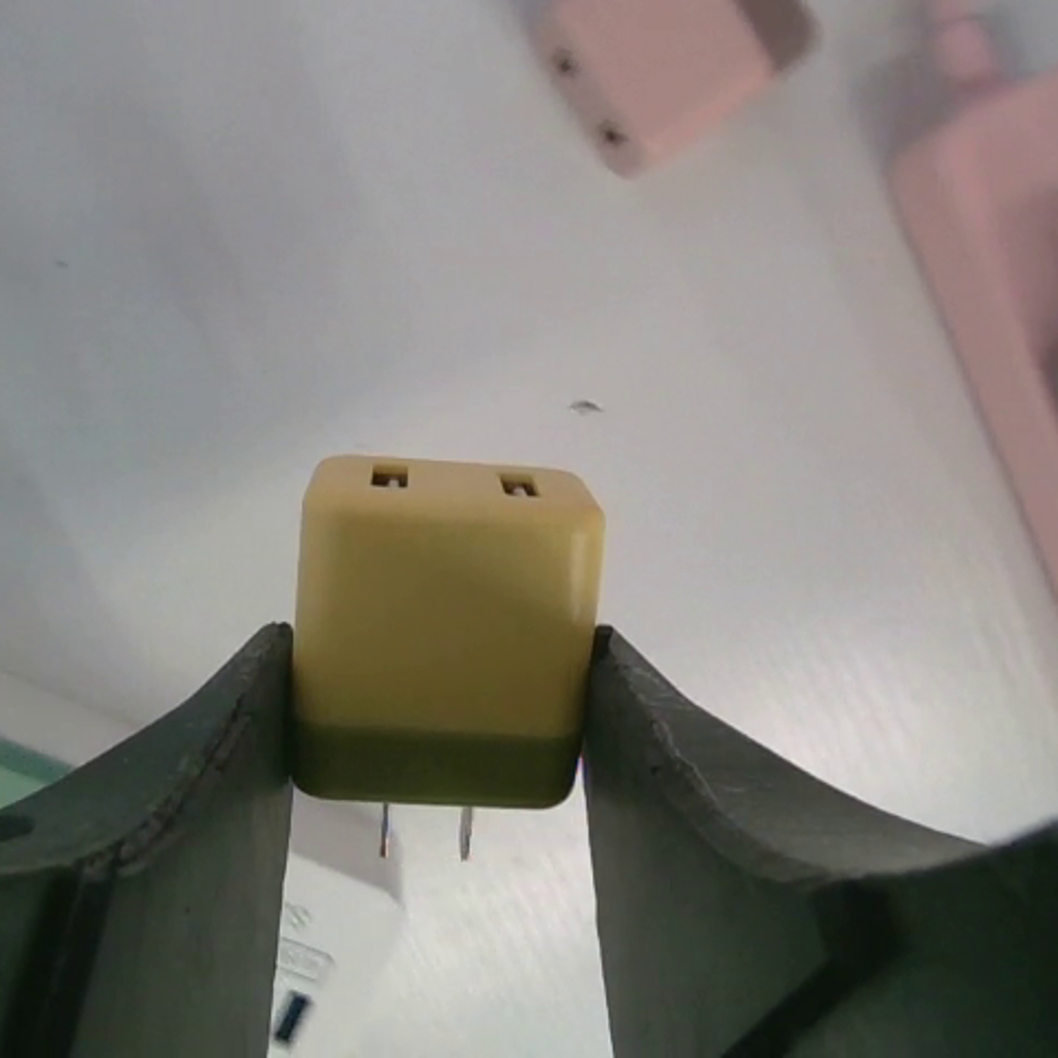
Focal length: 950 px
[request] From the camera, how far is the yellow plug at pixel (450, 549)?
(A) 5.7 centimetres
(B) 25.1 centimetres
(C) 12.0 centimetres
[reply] (C)
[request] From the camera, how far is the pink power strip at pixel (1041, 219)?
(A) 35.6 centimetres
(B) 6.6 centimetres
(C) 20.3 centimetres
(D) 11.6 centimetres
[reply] (C)
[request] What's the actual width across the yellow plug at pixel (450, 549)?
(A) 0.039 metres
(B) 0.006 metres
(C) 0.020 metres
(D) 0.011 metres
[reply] (A)
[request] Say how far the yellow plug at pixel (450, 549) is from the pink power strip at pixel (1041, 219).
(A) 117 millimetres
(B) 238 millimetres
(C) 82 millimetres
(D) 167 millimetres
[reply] (D)
